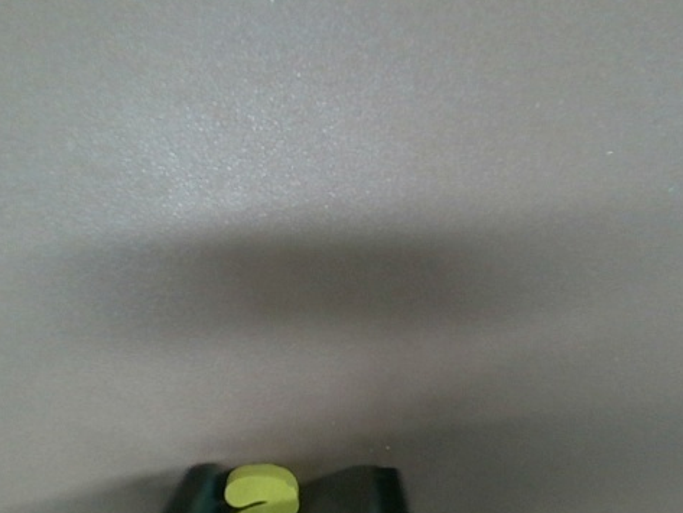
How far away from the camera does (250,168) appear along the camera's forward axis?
145 millimetres

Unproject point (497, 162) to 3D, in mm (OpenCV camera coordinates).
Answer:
(41, -24, 149)

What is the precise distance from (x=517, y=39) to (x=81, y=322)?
135 millimetres

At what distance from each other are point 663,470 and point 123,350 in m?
0.15

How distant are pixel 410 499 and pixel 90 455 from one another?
0.294 ft

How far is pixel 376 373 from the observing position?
15.1 centimetres

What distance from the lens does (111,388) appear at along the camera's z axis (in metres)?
0.15

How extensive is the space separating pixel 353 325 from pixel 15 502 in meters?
0.10

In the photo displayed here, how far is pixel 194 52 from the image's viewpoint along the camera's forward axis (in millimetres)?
142

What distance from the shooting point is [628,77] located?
0.491 feet

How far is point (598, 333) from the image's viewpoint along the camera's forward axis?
0.15 m

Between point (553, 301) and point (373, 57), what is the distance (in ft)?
0.26

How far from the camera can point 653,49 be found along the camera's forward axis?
5.88 inches

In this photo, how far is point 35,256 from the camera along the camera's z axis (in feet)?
0.47

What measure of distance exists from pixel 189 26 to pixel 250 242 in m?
0.06

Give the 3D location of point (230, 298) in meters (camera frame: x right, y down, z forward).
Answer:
(-0.029, 0.011, 0.147)

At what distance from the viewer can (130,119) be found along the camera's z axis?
14.2 centimetres

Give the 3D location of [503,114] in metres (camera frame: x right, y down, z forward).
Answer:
(0.042, -0.037, 0.148)
